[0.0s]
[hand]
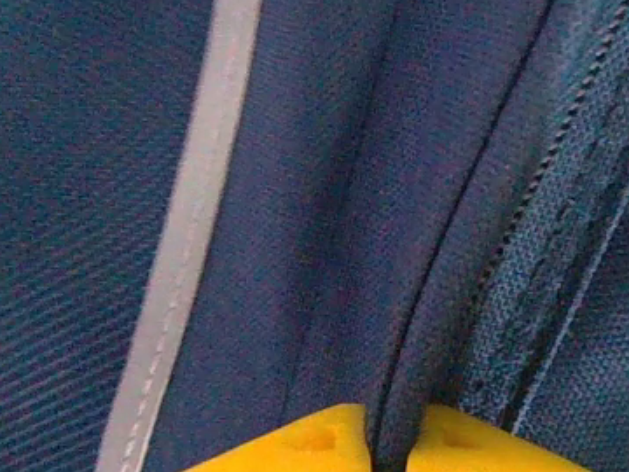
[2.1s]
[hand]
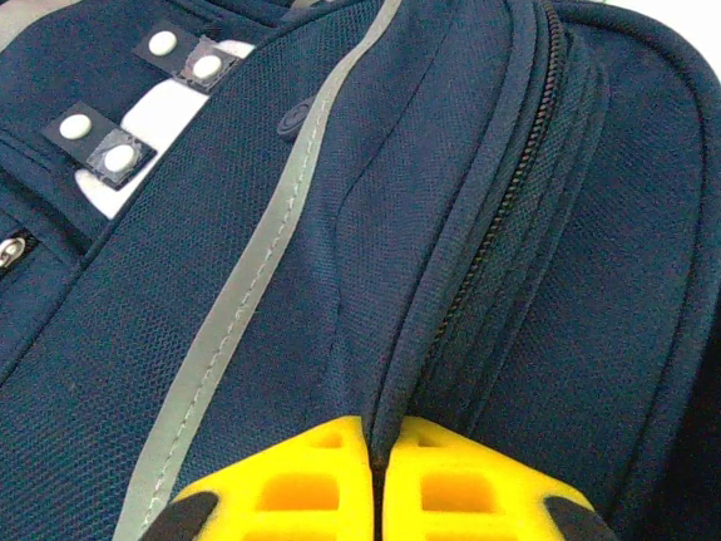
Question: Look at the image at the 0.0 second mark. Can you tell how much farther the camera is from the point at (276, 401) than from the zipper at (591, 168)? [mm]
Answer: 33

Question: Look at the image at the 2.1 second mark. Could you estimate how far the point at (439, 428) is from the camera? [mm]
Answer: 85

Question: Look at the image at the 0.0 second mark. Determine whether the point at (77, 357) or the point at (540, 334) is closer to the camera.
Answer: point at (540, 334)

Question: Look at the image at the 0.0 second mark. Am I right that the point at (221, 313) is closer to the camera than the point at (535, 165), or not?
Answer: No

